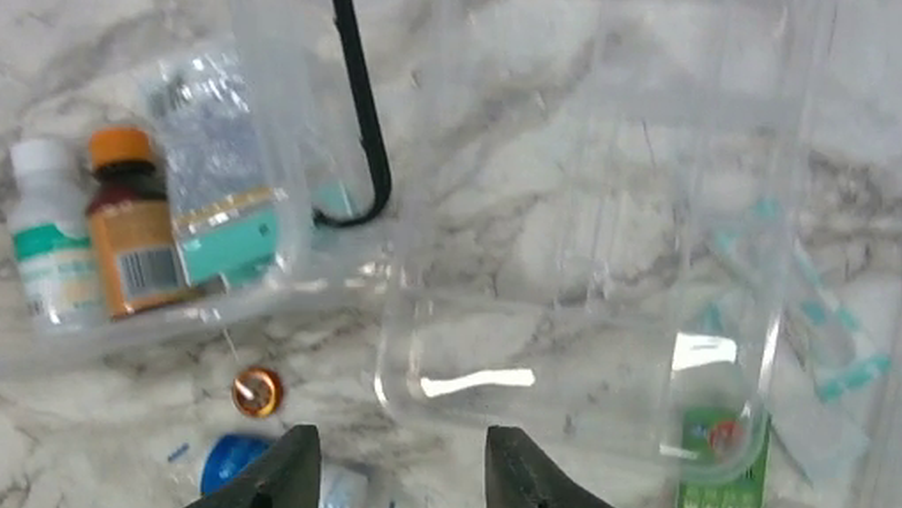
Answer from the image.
Q1. From the camera's perspective, if the gripper moves sideways to knock the brown bottle near [126, 213] aside, is the gripper side closest to the brown bottle near [126, 213] its left or right?
A1. left

Q2. Turn this picture through a half turn: is the white-capped bottle near [48, 227] then on the right or left of it?
A2. right

Q3. Suppose the brown bottle near [126, 213] was the goal and the gripper had been traveling to the left as the camera sees it. Has it stopped short or overshot?
A3. stopped short

